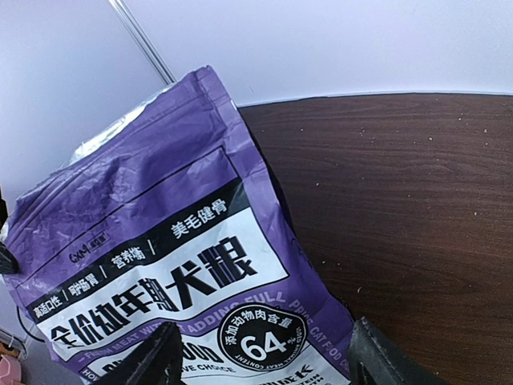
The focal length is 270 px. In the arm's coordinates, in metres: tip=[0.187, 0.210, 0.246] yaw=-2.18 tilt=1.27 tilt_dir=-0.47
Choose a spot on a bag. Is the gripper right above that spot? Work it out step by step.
Bag: at (163, 226)
Where the gripper would land: (339, 375)
Gap right in the image ≈ -0.053 m
Gap up in the image ≈ 0.060 m
Image right, in the arm's axes = (cos(yaw), sin(yaw)) = (cos(-2.18), sin(-2.18)) = (-0.572, -0.820)
Image up, in the arm's axes = (-sin(yaw), cos(yaw)) = (0.820, -0.572)
Move = gap right × image right + gap up × image up = -0.053 × (-0.572, -0.820) + 0.060 × (0.820, -0.572) = (0.080, 0.009) m
New position = tip + move = (0.187, 0.210) + (0.080, 0.009) = (0.267, 0.219) m
Distance to move = √(0.080² + 0.009²) = 0.081 m
Lined up (within 0.02 m)? 0.081 ≥ 0.02, so no
